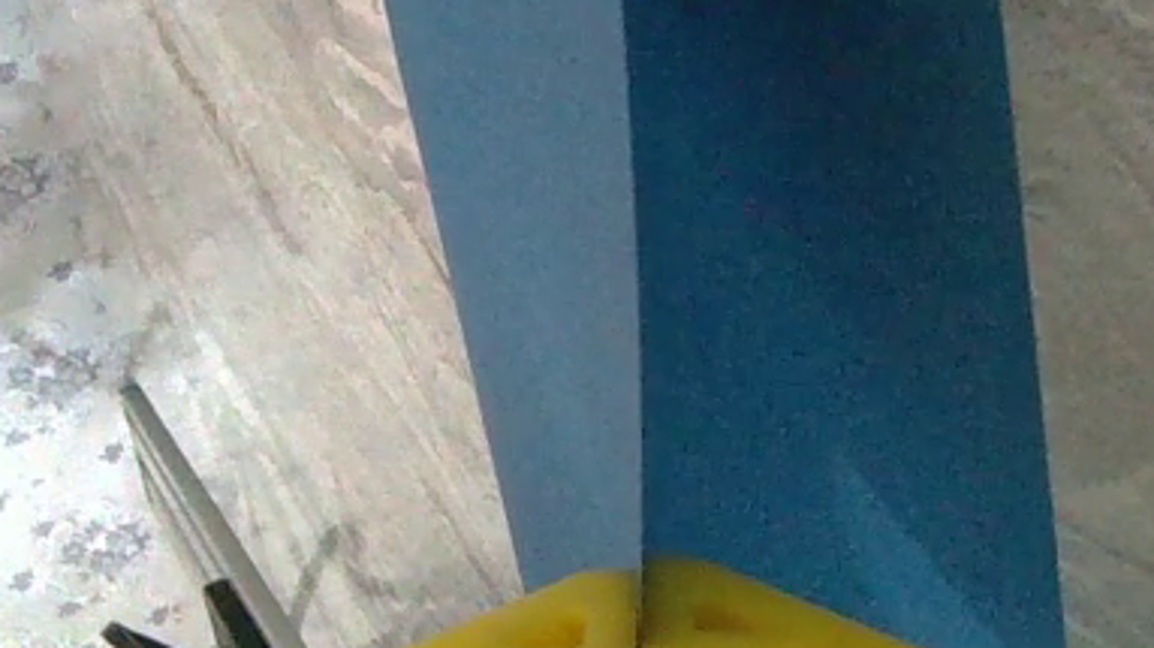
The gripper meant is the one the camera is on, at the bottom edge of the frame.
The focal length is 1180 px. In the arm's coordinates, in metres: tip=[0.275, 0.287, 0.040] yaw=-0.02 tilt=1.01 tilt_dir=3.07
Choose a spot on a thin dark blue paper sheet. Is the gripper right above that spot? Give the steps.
Thin dark blue paper sheet: pixel (821, 302)
Spot straight below the gripper: (848, 522)
Offset right in the image: about -0.004 m
Offset up in the image: about 0.020 m
Image right, in the arm's axes = (cos(yaw), sin(yaw)) = (cos(-0.02), sin(-0.02)) = (1.000, -0.020)
Image up, in the arm's axes = (-sin(yaw), cos(yaw)) = (0.020, 1.000)
Move = offset right * image right + offset up * image up = -0.004 * (1.000, -0.020) + 0.020 * (0.020, 1.000) = (-0.004, 0.020) m
Goal = tip + move = (0.275, 0.287) + (-0.004, 0.020) = (0.271, 0.307) m
Length of the move = sqrt((-0.004)^2 + 0.020^2) = 0.02040 m
Lined up (within 0.02 m)? 0.02040 >= 0.02, so no
